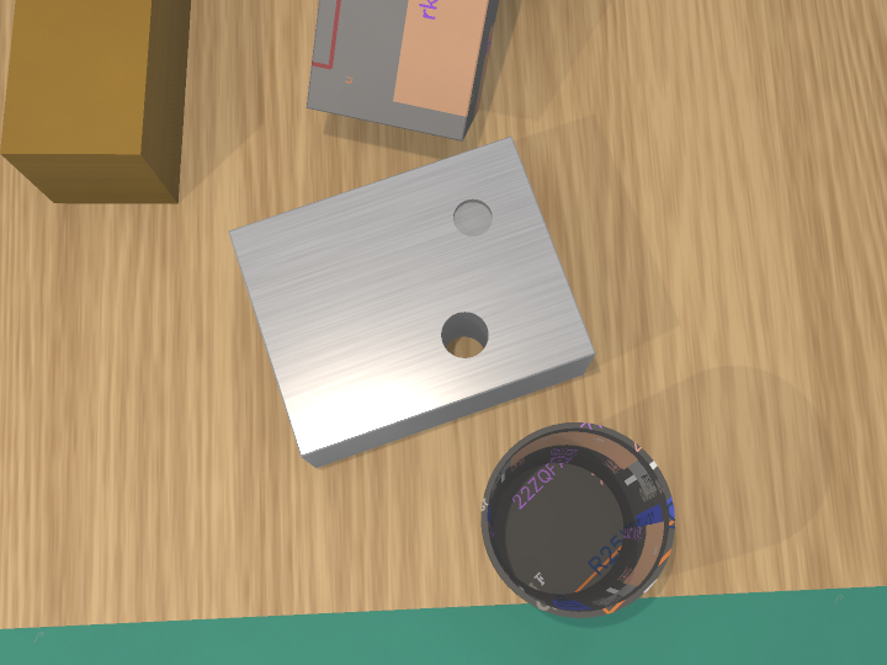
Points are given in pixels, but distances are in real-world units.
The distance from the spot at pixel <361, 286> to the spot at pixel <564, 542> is 113 mm.
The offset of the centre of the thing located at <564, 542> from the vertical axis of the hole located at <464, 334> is 69 mm.
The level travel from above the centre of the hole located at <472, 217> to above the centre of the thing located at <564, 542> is 105 mm.
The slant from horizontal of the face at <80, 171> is 90 degrees.
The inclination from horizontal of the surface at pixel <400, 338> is 0 degrees.
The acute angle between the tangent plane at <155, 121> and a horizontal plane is 90 degrees.
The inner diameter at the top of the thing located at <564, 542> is 53 mm.
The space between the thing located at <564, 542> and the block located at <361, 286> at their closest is 20 mm.
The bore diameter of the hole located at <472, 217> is 13 mm.
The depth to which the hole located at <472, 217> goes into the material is 3 mm.
